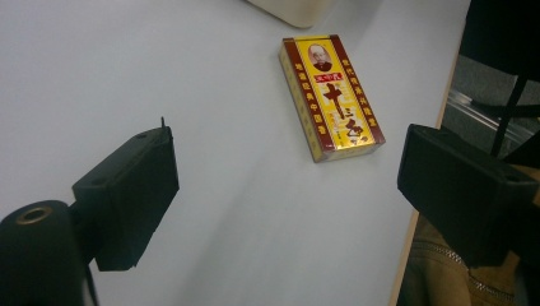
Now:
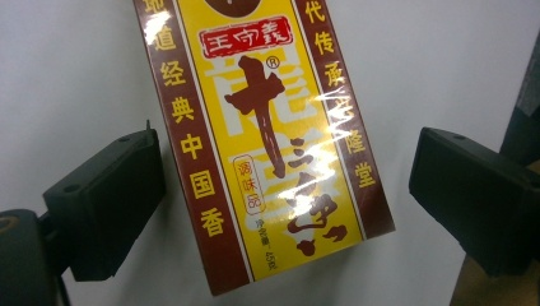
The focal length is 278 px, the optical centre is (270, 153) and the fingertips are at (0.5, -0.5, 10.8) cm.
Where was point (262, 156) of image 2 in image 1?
[336, 112]
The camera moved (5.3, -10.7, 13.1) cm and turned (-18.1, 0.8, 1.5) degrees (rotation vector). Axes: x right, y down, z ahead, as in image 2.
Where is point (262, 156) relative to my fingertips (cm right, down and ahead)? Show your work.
In image 1: (336, 112)
Lens distortion: small
Corrected for the turn = (336, 112) rotated by (18.1, -0.8, -1.5) degrees = (336, 13)
Parallax in y = 13 − 156 = -143 px
Pixels from centre = 13 − 153 = -140 px
Depth = (focal length × move down − pixels from centre × move ahead) / parallax = (278 × (-10.7) − (-140) × 13.1) / (-143) = (-2974.6 − (-1834)) / (-143) = -1140.6 / (-143) = 8.0 cm
Right of the camera = (x − centre x) × depth / focal length = (262 − 270) × 8.0 / 278 = -0.2 cm
Down from the camera = (y − centre y) × depth / focal length = (156 − 153) × 8.0 / 278 = 0.1 cm
From the fingertips = (right, down, depth) − fingertips = (-0.2, 0.1, 8.0) − (0.5, -0.5, 10.8) = (-0.7, 0.6, -2.8) cm
Is that point where the fingertips would close? maybe
